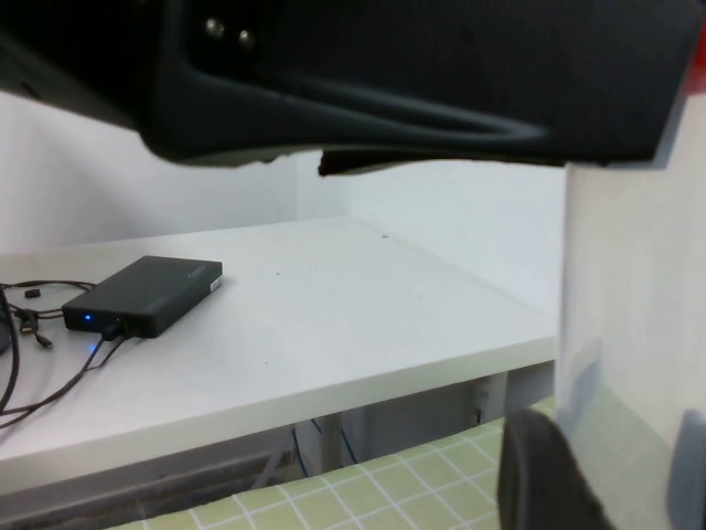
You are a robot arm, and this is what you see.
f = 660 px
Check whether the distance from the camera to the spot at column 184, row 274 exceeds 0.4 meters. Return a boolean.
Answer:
True
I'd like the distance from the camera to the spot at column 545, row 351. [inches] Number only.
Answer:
28
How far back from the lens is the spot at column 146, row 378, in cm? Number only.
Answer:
61
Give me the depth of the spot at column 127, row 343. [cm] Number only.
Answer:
67
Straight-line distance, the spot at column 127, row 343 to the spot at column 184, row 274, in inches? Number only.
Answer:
5
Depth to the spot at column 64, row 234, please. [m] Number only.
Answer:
1.06
